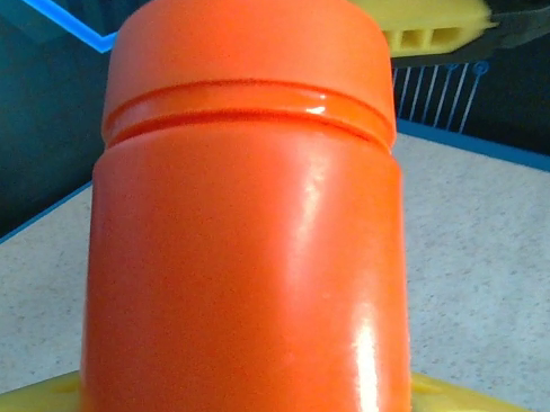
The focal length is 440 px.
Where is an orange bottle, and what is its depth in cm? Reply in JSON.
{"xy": [246, 276], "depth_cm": 5.2}
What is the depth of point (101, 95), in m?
0.569
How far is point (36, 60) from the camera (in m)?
0.483
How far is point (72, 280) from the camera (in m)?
0.446
